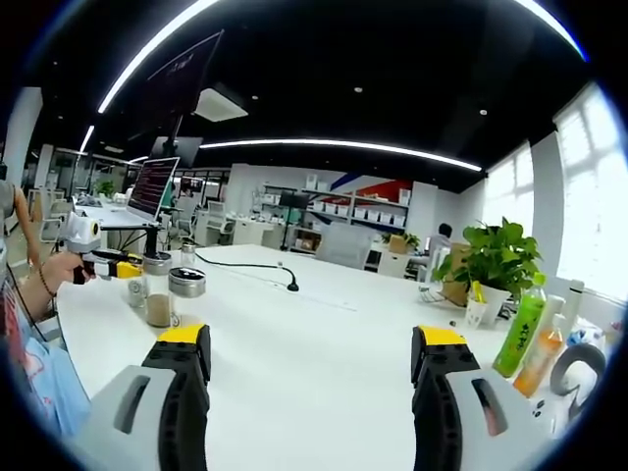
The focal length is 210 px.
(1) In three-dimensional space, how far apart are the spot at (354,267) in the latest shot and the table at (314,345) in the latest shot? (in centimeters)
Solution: 125.9 centimeters
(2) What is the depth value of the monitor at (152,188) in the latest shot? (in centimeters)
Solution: 60.0 centimeters
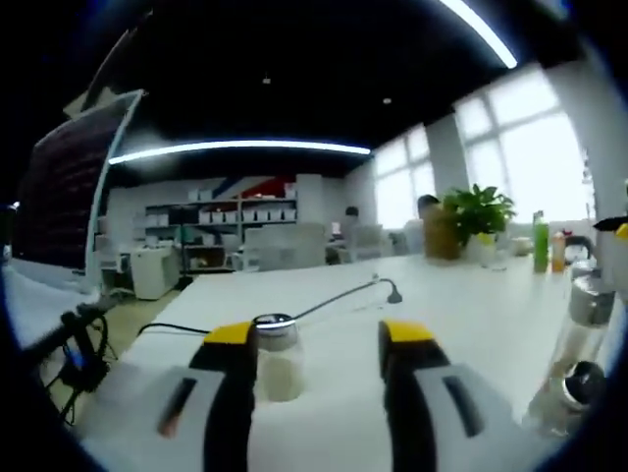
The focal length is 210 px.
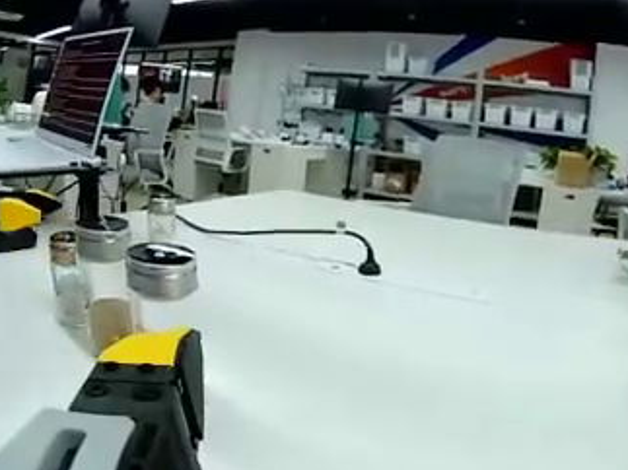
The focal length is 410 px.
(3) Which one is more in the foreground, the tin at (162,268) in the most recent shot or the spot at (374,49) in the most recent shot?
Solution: The tin at (162,268) in the most recent shot
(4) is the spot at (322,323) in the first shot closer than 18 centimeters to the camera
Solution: No
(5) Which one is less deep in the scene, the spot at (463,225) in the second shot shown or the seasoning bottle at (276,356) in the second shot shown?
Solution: The seasoning bottle at (276,356) in the second shot shown
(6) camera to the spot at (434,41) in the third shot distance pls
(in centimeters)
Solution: 482.2 centimeters
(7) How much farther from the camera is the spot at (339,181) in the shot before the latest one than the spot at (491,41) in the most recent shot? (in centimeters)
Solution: 125.8 centimeters
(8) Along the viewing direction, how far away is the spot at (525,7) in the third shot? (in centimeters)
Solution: 379.4 centimeters
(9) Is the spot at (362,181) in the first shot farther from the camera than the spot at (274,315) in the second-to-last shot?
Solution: Yes
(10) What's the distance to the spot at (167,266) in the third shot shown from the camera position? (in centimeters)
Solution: 27.4 centimeters
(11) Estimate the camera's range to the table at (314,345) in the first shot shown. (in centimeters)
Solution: 33.9 centimeters
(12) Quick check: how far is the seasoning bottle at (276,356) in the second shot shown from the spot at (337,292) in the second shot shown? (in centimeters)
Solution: 41.1 centimeters
